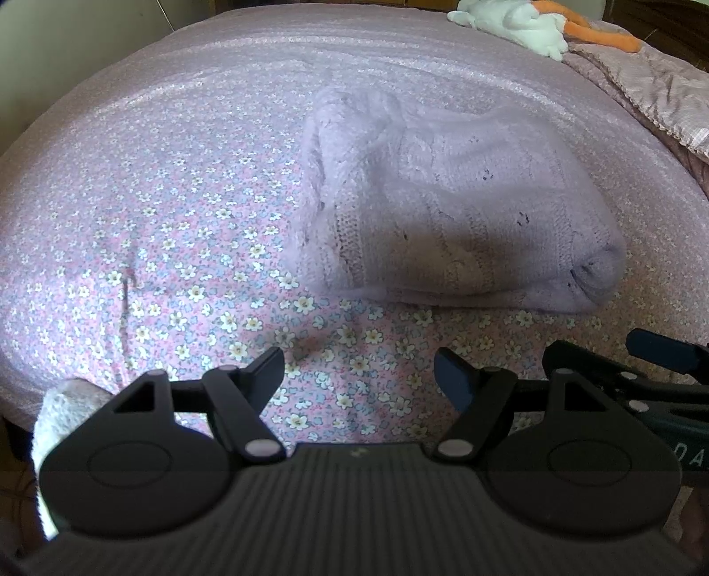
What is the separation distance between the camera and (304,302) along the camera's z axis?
7.51 inches

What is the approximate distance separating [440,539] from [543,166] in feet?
0.703

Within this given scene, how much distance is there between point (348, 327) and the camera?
185 mm

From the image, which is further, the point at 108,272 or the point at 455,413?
the point at 108,272

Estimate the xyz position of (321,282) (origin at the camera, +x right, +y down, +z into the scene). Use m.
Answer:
(-0.017, 0.003, 0.150)

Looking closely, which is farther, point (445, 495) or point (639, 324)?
point (639, 324)

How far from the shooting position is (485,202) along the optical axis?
16.9 cm

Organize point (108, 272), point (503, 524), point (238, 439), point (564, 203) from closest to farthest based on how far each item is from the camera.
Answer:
point (503, 524), point (238, 439), point (564, 203), point (108, 272)

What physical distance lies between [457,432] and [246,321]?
148mm

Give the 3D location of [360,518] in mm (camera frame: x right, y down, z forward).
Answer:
(0, 39, 42)

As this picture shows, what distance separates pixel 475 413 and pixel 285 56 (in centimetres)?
58.7

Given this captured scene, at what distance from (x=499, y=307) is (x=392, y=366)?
7.9cm

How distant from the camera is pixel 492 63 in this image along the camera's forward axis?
0.540 metres

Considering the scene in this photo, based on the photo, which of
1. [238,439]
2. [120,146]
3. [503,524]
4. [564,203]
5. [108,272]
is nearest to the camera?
[503,524]

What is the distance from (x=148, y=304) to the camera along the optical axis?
0.184 m

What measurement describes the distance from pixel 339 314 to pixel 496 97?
1.365 feet

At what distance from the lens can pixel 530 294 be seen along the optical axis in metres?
0.183

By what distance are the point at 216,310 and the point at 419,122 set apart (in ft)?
0.783

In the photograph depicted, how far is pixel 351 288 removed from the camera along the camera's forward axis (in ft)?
0.509

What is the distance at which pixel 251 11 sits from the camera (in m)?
0.987

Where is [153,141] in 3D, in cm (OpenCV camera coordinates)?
(-22.8, -14.9, 29.4)

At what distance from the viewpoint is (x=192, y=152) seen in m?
0.276

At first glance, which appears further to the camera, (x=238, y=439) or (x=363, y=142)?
(x=363, y=142)
